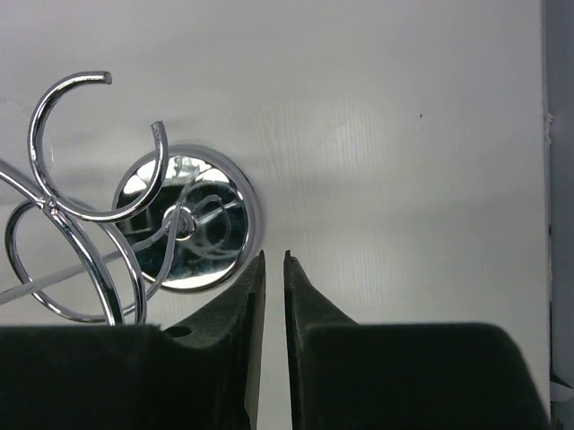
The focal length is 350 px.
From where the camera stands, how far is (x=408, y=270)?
13.48 inches

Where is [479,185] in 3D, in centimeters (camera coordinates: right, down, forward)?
(17.7, -2.9, 32.7)

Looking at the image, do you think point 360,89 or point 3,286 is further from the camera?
point 3,286

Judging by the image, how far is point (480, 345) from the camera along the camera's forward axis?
3.2cm

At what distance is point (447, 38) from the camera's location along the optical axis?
312 mm

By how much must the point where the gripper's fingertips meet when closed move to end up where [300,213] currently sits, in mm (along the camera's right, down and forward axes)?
(16, -23, 195)

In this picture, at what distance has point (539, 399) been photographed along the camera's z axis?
0.029m

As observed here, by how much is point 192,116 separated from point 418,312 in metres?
0.293

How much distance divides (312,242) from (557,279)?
24.0 centimetres

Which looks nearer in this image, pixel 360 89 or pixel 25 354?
pixel 25 354

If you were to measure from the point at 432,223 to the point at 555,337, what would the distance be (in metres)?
0.171

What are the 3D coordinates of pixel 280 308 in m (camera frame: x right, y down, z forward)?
(-0.009, 0.093, 0.358)

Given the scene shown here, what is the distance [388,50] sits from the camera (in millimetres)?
317

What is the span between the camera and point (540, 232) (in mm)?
328

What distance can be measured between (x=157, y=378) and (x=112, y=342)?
0.035ft

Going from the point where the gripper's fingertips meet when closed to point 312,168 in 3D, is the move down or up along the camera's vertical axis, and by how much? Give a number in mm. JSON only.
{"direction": "up", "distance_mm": 66}

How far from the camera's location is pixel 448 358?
3.2 cm

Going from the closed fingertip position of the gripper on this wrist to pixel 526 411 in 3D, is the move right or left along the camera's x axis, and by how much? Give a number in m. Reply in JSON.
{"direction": "right", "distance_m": 0.026}

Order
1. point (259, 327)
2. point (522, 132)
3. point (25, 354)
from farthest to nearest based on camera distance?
point (522, 132) → point (259, 327) → point (25, 354)

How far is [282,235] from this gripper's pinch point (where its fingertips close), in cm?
19.9

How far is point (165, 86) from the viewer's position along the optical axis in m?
0.338

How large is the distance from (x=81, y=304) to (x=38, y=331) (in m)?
0.405

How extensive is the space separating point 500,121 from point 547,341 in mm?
220

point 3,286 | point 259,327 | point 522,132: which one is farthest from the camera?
point 3,286

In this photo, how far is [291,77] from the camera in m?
0.327

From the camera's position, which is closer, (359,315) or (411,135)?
(411,135)

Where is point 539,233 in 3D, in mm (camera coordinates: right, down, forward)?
(235, 16, 328)
